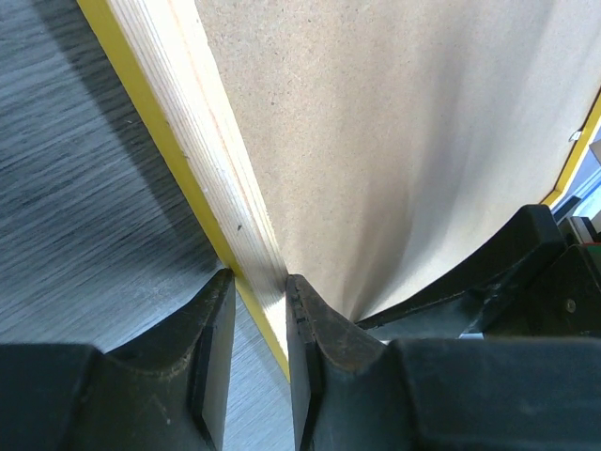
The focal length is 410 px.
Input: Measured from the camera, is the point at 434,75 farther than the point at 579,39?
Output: No.
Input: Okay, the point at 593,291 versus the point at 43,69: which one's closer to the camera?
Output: The point at 43,69.
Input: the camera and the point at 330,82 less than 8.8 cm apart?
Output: No.
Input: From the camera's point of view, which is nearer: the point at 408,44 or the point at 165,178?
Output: The point at 165,178.
